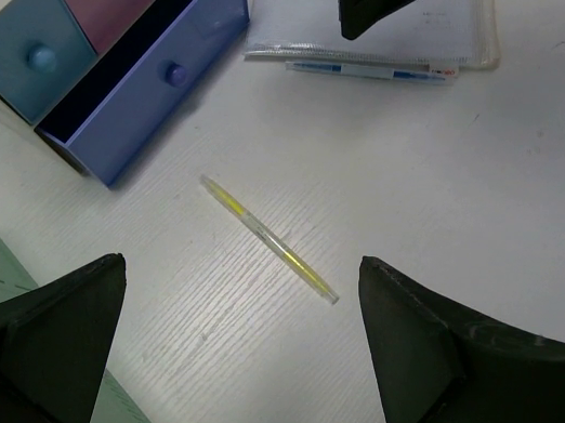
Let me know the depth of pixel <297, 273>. 33.9 centimeters.
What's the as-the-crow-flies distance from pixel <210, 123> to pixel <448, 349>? 34.4 centimeters.
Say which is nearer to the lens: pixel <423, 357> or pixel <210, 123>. Pixel <423, 357>.
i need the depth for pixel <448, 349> 8.0 centimeters.
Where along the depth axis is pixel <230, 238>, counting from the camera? 35.1 centimeters.
